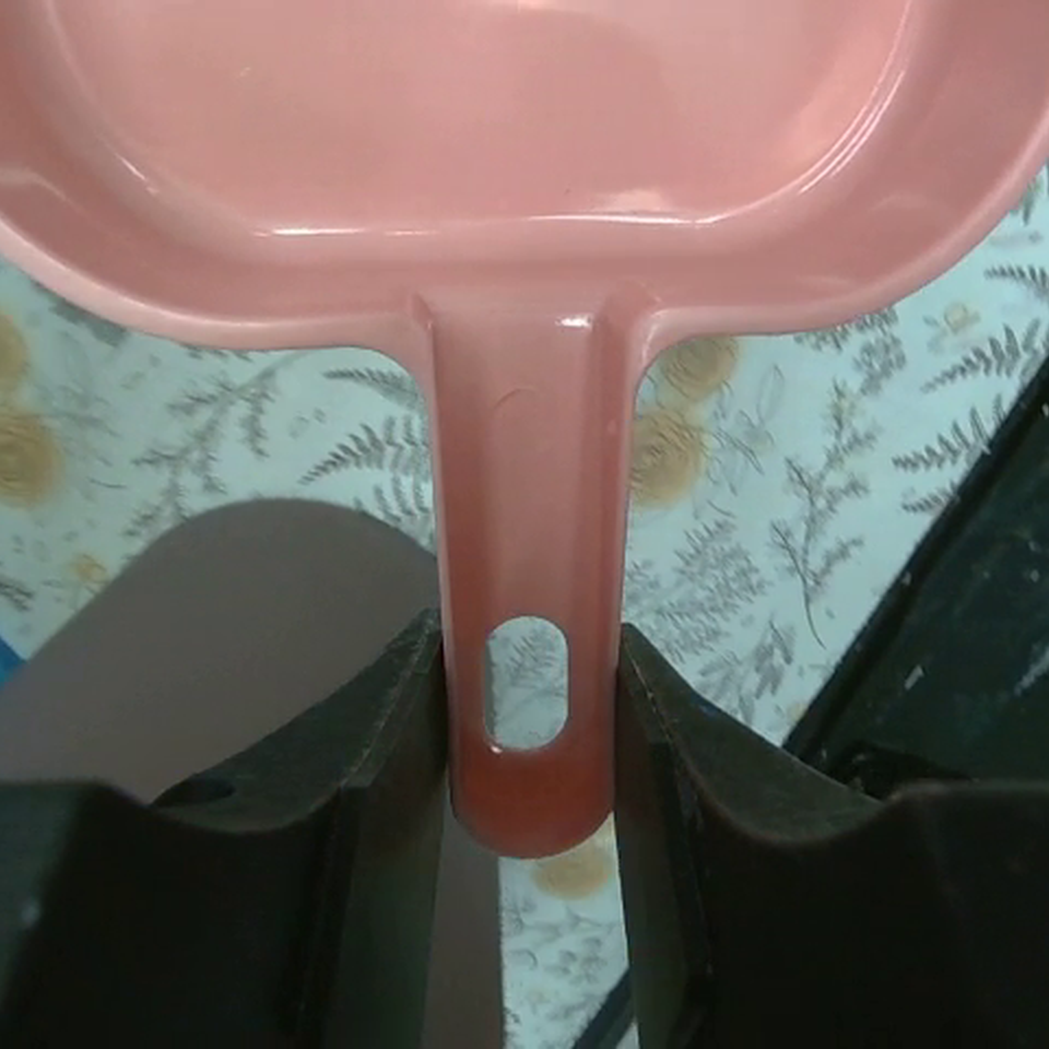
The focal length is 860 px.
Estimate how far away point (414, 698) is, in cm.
10.5
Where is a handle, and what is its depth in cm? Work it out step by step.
Pixel: (534, 392)
Edge pixels: (442, 580), (621, 580)
Apparent size = 621 - 442 = 179 px
True size ≈ 2.4 cm
Depth = focal length * true size / apparent size = 860 * 2.4 / 179 = 11.5 cm
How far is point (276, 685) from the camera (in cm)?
21.4
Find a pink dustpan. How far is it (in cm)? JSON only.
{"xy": [503, 195], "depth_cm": 12.1}
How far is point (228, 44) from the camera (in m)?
0.11
